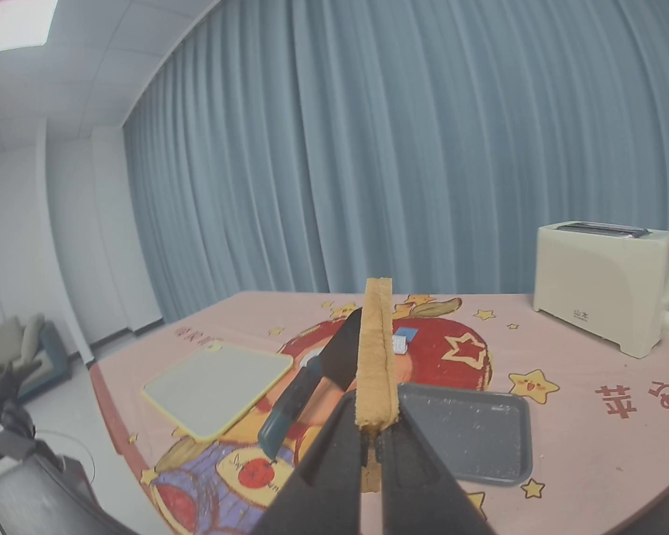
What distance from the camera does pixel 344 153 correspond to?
105.9cm

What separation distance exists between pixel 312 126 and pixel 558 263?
3.780 ft

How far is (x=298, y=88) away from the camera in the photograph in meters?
1.105

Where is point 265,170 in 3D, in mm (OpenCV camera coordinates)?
(-410, -555, 1347)

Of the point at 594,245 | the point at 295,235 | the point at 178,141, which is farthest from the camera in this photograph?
the point at 178,141

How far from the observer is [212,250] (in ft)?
6.083

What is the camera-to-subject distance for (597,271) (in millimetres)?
214

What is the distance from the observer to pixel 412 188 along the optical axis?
3.112ft

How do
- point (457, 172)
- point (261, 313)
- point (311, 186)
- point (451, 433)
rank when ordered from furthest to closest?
point (311, 186) → point (457, 172) → point (261, 313) → point (451, 433)

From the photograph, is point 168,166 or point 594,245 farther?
point 168,166

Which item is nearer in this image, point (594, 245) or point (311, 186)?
point (594, 245)

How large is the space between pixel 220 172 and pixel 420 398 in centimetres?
178.8

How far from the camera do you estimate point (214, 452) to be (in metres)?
0.226

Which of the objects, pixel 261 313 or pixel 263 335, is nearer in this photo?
pixel 263 335

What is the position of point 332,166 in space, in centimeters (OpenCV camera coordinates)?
(-1.7, -49.0, 113.5)

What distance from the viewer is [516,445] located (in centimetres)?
14.7

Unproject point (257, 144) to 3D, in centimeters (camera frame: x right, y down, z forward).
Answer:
(-46.6, -71.5, 132.7)

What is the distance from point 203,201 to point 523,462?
83.54 inches

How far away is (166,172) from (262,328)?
7.489ft

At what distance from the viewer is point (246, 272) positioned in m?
1.699

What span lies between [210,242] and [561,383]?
6.878 ft

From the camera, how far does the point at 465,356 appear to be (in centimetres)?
30.1

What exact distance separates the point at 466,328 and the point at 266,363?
0.349m
